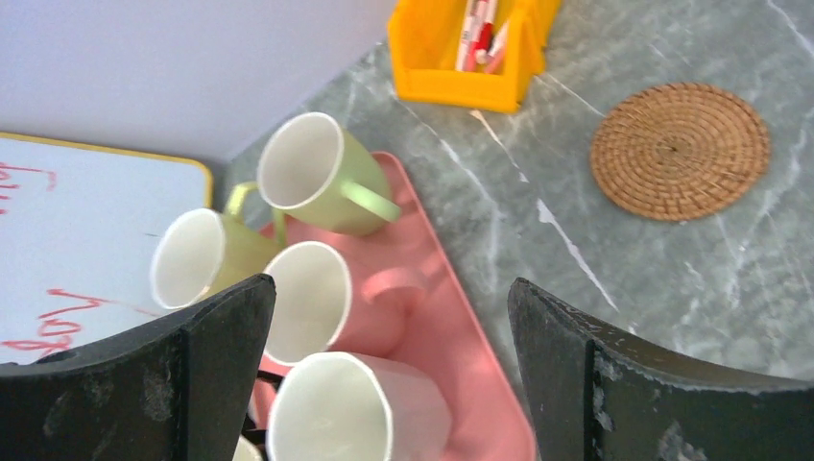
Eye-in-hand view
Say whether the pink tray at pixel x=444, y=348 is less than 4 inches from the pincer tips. nope
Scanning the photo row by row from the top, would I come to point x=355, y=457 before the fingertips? nope
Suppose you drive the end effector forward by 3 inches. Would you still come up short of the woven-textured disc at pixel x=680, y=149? yep
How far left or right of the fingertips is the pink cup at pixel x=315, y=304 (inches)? left: 2.6 inches
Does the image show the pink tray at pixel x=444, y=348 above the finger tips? nope
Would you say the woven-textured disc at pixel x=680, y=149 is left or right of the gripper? right
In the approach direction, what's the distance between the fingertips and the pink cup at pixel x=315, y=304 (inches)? ~3.2 inches
